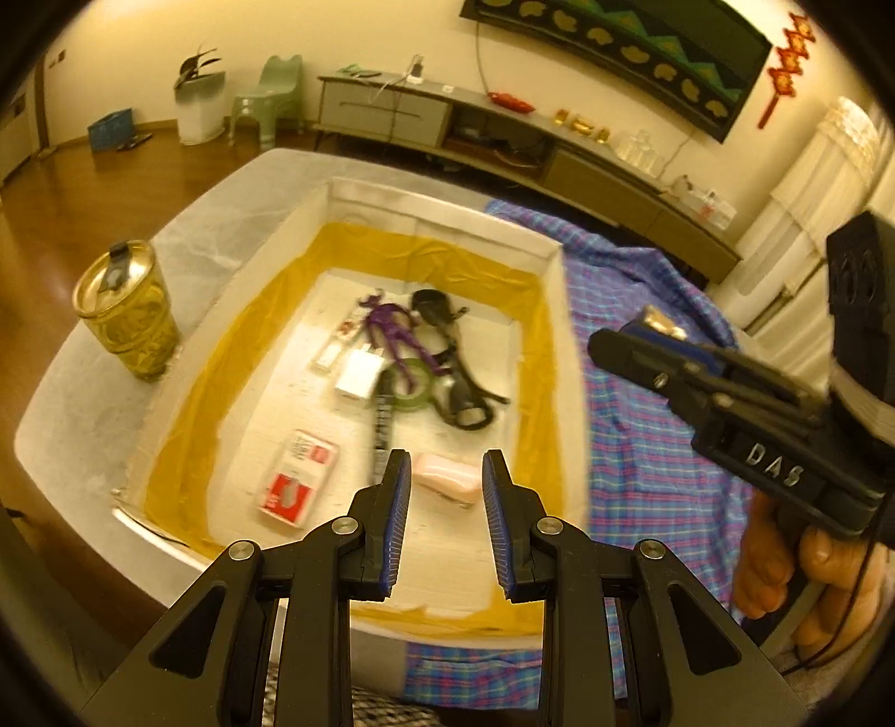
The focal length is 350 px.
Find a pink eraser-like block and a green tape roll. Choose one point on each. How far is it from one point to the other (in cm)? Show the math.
Pink eraser-like block: pixel (448, 481), depth ≈ 23.0 cm
Green tape roll: pixel (417, 386), depth ≈ 29.0 cm
Difference across the image ≈ 6.8 cm
Depth difference = 29.0 - 23.0 = 6.0 cm
Distance = √(difference across the image² + depth difference²) = √(6.8² + 6.0²) = 9.1 cm
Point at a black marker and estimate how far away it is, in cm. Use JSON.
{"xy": [384, 425], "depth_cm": 26.1}
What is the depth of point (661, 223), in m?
1.288
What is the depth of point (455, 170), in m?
1.561
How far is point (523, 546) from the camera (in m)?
0.073
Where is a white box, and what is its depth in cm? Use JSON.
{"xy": [560, 314], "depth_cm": 25.8}
